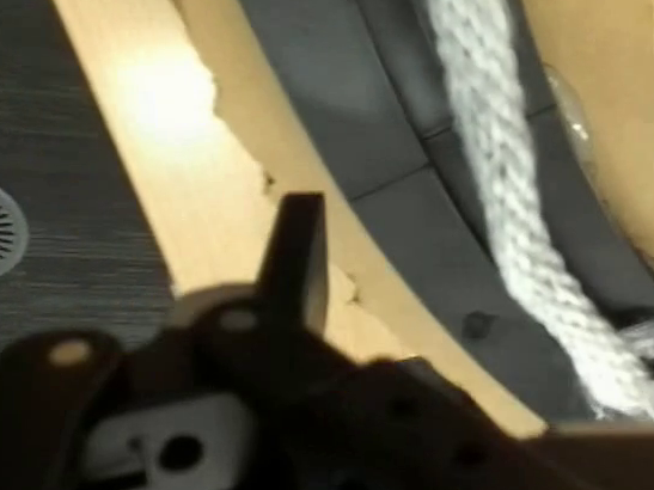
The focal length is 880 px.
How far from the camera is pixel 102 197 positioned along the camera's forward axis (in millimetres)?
1436

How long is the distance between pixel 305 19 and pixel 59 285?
1.41 meters

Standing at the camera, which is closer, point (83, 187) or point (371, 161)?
point (371, 161)

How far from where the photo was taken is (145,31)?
0.931 feet

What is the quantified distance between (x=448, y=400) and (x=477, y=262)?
0.17 meters

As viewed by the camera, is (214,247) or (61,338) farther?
(214,247)

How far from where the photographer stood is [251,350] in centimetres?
10.9

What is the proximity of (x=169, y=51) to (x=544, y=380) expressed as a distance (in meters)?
0.17

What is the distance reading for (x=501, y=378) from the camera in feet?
0.95

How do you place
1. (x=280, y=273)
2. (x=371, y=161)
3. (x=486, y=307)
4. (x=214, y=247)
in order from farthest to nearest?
(x=214, y=247) → (x=486, y=307) → (x=371, y=161) → (x=280, y=273)

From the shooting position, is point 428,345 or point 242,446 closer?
point 242,446

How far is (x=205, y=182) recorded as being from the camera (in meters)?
0.32

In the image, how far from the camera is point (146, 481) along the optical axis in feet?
0.38

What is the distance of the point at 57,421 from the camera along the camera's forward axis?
0.10m

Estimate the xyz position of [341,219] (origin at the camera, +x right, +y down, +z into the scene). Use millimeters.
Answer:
(4, -7, 245)

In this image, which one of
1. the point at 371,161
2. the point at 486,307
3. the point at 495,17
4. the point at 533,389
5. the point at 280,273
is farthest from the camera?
the point at 533,389

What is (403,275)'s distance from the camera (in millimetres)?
256

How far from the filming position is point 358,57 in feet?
0.69

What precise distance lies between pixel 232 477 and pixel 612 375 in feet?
0.66

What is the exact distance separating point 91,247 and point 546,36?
4.402ft

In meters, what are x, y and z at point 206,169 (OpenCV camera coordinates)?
(-0.042, -0.027, 0.318)

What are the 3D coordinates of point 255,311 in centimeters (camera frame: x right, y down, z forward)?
(-0.9, 0.8, 11.6)

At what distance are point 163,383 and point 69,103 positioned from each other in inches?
50.64
